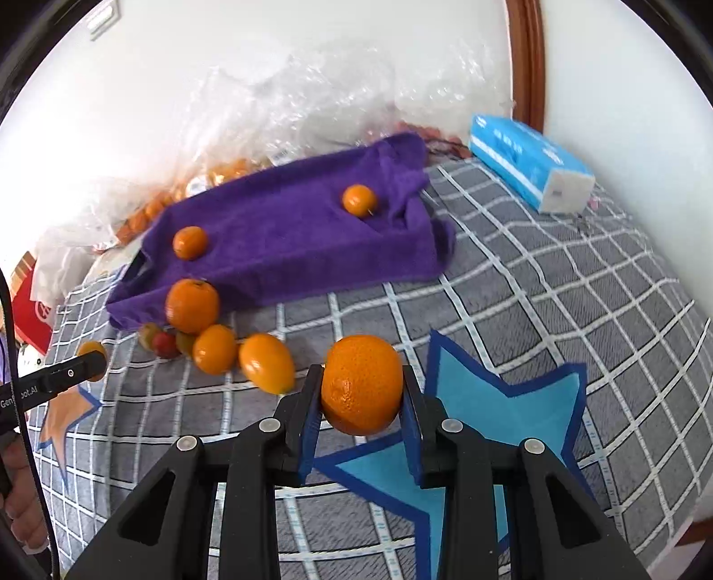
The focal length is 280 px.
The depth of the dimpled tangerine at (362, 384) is 9 centimeters.
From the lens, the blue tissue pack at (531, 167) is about 22 centimeters away.
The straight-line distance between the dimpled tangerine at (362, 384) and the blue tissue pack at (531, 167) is 27 centimeters.
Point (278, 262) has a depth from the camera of 19 centimeters.
